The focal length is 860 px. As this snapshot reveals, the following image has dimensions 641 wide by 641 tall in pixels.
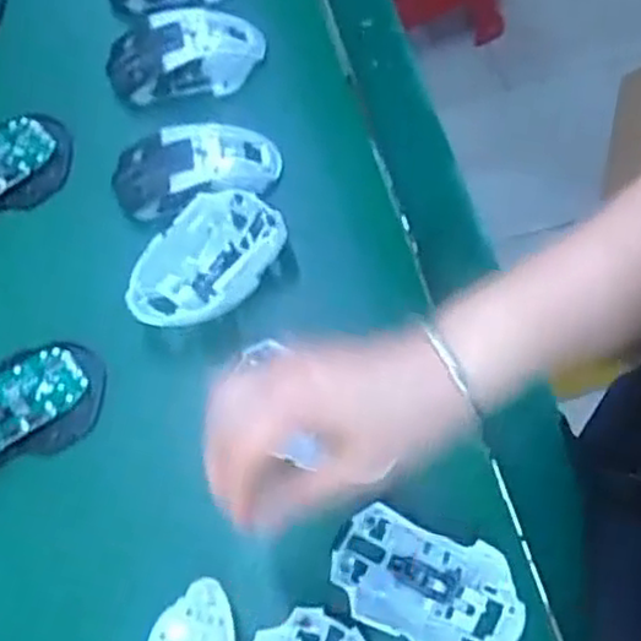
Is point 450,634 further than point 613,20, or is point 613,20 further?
point 613,20

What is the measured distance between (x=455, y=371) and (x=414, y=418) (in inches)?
1.02

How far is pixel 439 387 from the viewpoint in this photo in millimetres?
353

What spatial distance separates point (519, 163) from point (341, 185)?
3.953ft

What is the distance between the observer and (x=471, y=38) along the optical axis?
1.659 meters

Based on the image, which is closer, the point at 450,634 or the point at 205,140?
the point at 450,634

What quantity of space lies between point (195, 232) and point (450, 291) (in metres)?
0.179

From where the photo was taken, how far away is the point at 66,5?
745 millimetres

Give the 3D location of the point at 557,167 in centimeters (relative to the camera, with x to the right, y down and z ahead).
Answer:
(49.1, -31.4, 177.9)

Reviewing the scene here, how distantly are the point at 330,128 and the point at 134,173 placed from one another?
0.152 meters

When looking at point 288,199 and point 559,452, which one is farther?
point 288,199

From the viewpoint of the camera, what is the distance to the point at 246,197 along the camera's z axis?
604 millimetres

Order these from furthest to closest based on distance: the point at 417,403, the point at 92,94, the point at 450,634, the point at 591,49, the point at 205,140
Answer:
1. the point at 591,49
2. the point at 92,94
3. the point at 205,140
4. the point at 450,634
5. the point at 417,403

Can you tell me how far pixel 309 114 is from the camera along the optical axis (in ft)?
2.244

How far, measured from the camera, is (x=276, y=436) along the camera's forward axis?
35.4 cm

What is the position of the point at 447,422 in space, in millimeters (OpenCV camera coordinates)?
(54, 43, 354)

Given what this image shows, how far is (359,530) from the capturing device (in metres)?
0.494

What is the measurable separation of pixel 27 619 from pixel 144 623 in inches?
2.99

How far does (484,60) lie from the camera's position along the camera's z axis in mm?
1681

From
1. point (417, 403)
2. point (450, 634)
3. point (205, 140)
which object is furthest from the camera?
point (205, 140)

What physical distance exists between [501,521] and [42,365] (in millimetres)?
320

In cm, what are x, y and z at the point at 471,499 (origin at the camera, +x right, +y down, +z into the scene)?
(9.8, 11.6, 54.5)

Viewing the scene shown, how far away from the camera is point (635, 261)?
0.361m
